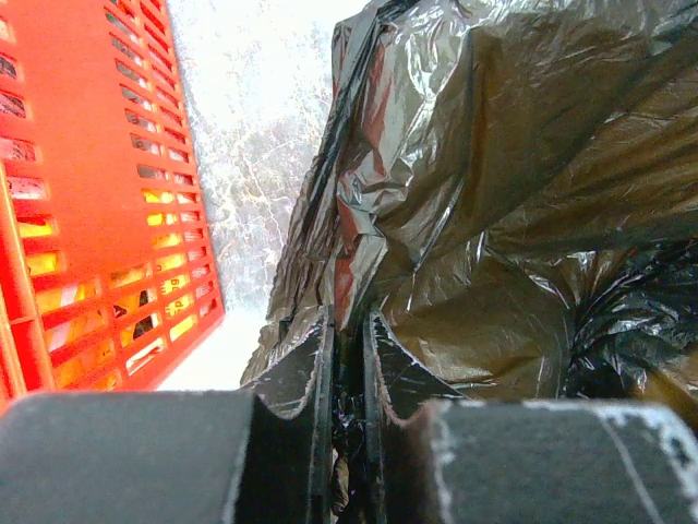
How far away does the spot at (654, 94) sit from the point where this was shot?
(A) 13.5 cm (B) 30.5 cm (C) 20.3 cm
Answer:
(C) 20.3 cm
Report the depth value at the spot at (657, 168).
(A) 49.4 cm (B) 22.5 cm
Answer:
(B) 22.5 cm
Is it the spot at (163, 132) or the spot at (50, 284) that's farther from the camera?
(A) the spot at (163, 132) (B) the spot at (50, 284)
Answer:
(A) the spot at (163, 132)
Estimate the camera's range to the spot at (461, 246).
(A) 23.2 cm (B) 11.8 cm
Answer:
(A) 23.2 cm
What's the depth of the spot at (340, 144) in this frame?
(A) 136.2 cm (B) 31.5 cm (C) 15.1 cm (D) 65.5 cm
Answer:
(C) 15.1 cm
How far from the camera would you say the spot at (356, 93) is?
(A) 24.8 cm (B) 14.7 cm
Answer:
(B) 14.7 cm
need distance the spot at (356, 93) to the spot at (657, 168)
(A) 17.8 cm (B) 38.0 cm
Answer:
(A) 17.8 cm
